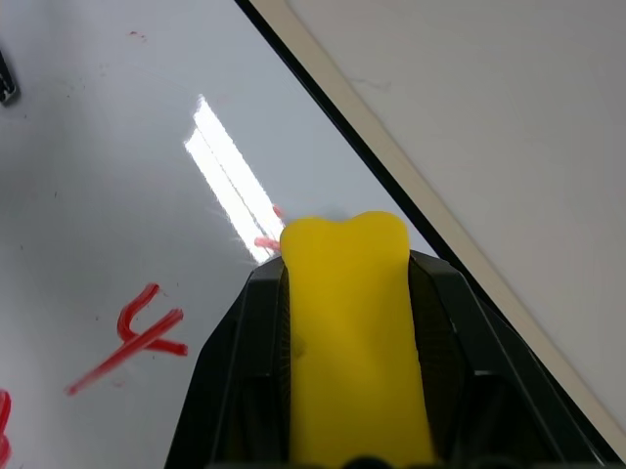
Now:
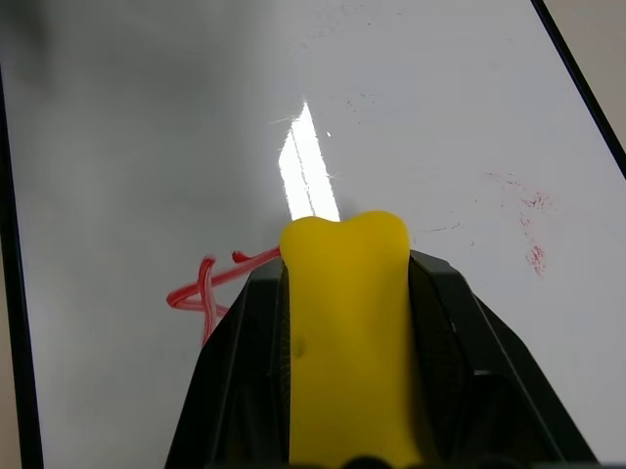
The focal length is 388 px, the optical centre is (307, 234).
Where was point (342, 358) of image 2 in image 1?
moved
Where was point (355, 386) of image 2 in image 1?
moved
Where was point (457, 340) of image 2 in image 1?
on the gripper
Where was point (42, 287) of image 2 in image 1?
out of view
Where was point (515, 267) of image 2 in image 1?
hidden
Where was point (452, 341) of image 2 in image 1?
on the gripper
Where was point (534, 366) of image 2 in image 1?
on the gripper
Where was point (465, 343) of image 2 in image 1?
on the gripper
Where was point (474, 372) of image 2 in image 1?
on the gripper
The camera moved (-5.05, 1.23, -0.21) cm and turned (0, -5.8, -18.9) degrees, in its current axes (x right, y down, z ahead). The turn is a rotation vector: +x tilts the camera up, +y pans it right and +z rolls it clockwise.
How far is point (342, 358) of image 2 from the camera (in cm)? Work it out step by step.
In image 1: it moved, so can't triangulate
Estimated depth ≈ 8.1 cm
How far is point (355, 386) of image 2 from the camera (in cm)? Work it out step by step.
In image 1: it moved, so can't triangulate
Estimated depth ≈ 7.9 cm
